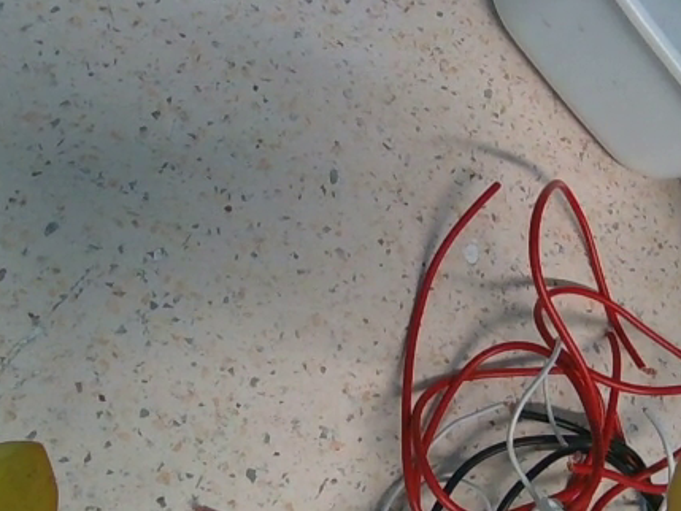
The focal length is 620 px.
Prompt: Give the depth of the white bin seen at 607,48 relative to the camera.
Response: 23.1 cm

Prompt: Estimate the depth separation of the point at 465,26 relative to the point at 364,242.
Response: 3.8 cm

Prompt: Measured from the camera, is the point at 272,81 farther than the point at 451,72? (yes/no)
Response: no

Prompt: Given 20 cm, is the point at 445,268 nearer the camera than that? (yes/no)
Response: no

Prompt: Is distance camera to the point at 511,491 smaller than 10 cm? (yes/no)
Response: no

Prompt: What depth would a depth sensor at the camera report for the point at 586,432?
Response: 24.3 cm

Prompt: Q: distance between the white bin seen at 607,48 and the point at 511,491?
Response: 16.9 cm

